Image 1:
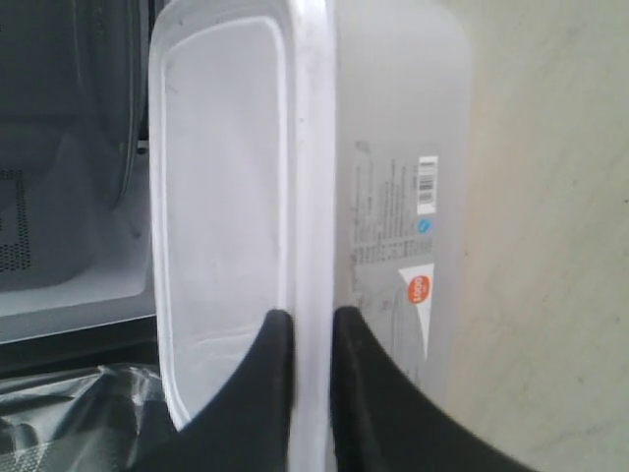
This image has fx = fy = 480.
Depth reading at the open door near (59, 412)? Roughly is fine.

The open door near (59, 412) sits about 27 centimetres away.

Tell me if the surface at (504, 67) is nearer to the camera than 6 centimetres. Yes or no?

no

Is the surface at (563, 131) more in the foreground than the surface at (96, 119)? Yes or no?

yes

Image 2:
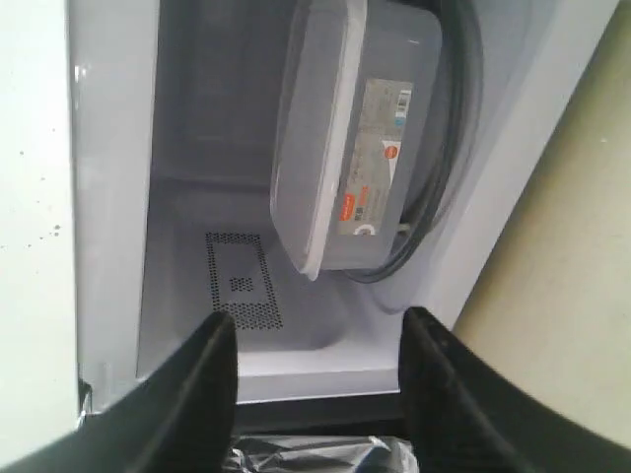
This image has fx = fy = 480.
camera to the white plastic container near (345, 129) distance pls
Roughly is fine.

It's roughly 29 centimetres from the lens.

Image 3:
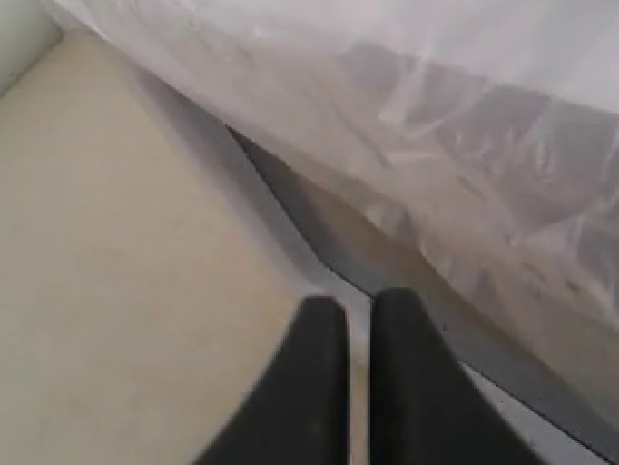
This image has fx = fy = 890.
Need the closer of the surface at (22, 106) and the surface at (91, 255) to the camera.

The surface at (91, 255) is in front.

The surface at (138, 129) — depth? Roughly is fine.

Somewhere near 79 centimetres.

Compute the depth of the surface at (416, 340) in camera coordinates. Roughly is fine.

Roughly 10 centimetres.

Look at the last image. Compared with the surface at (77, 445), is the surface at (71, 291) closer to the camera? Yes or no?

no

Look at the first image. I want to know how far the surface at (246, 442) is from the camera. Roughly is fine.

It's 7 centimetres away.

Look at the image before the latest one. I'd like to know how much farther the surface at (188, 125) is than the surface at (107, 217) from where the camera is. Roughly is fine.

It's 28 centimetres deeper.

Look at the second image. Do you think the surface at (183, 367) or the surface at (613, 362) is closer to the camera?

The surface at (183, 367) is closer to the camera.

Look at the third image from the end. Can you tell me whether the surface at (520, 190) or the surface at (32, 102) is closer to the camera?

The surface at (520, 190) is nearer.

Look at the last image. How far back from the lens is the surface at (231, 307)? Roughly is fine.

Depth: 55 centimetres.

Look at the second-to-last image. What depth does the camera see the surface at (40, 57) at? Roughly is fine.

18 centimetres from the camera.

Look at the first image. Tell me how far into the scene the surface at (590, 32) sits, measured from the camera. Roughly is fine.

I'd say 11 centimetres.

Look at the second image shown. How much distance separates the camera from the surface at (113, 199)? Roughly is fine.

22 centimetres from the camera.

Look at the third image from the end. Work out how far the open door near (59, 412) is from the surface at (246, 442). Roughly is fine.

Around 26 centimetres, point to point.

